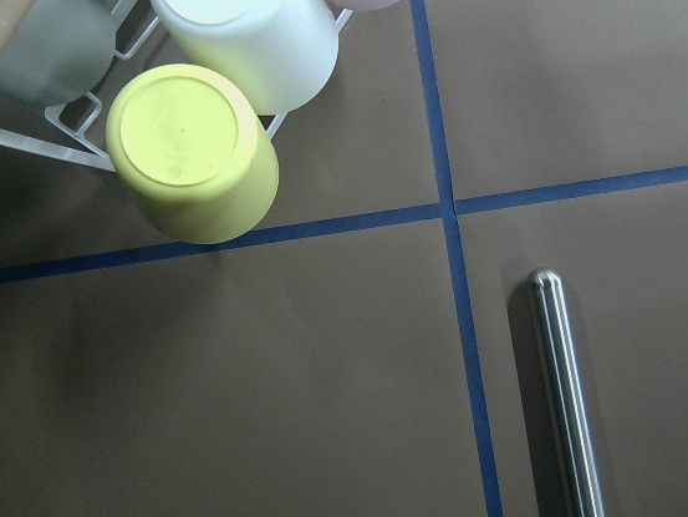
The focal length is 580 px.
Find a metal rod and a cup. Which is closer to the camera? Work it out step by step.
Metal rod: at (549, 295), depth ≈ 35.9 cm
Cup: at (192, 155), depth ≈ 22.5 cm
Comparison: 22.5 < 35.9
Closer to the camera: cup
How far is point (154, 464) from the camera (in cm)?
37.3
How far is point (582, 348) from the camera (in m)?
0.375
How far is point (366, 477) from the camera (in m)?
0.372
